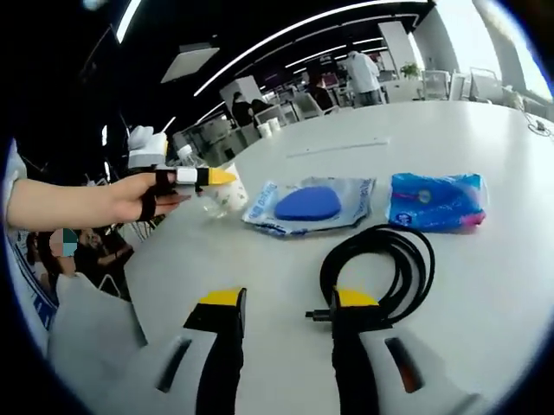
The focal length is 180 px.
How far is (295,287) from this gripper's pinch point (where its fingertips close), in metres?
0.062

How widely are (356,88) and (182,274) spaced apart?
2851 mm

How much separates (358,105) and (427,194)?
2.826 metres

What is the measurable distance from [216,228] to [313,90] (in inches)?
106.17

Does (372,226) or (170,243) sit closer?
(372,226)

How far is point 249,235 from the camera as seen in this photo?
11.57 inches

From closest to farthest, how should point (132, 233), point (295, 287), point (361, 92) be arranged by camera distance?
point (295, 287) < point (132, 233) < point (361, 92)

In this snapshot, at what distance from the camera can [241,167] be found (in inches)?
26.96

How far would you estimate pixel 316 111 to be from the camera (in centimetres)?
233.0

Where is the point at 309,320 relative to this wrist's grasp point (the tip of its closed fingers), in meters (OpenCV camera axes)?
(0.010, 0.047, 0.018)

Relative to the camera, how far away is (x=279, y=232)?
0.853 feet

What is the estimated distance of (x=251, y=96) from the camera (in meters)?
4.896

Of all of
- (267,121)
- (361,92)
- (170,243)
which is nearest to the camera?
(170,243)

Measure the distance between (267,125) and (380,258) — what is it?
101.2 centimetres

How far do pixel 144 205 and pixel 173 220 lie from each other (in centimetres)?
37.3

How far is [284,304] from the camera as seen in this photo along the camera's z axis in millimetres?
170

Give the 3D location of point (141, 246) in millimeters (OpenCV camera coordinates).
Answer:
(-536, 136, 510)

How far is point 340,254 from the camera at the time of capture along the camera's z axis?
18.4 centimetres

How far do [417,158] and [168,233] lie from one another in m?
0.670

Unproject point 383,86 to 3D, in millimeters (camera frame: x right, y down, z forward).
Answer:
(1495, -1905, 2020)

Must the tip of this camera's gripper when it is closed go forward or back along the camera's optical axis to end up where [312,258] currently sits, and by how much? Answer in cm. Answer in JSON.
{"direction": "forward", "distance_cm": 7.8}

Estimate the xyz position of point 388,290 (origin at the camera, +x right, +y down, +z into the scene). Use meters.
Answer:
(0.092, 0.073, 0.135)

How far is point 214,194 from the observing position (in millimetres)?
303

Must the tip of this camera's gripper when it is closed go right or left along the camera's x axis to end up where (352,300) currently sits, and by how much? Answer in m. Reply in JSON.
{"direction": "right", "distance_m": 0.025}

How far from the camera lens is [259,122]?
2.618m

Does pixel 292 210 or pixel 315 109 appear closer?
pixel 292 210

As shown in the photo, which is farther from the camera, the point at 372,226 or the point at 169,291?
the point at 169,291
